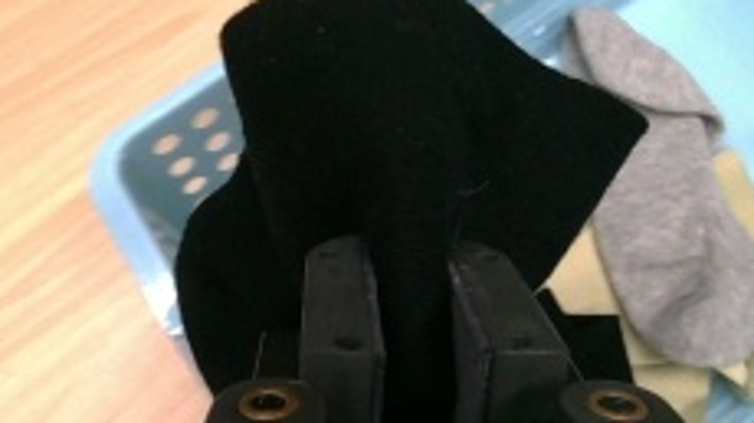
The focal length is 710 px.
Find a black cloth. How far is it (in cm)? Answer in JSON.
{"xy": [395, 168], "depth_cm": 11.1}
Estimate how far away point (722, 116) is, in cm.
29.3
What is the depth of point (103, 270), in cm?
29.4
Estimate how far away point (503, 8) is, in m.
0.293
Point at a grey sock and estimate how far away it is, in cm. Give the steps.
Pixel: (699, 280)
Opposite edges: (586, 11), (733, 362)
Apparent size = √((733 − 586)² + (362 − 11)²) = 381 px
True size ≈ 14.8 cm
Distance from the camera = focal length × true size / apparent size = 710 × 14.8 / 381 = 27.6 cm
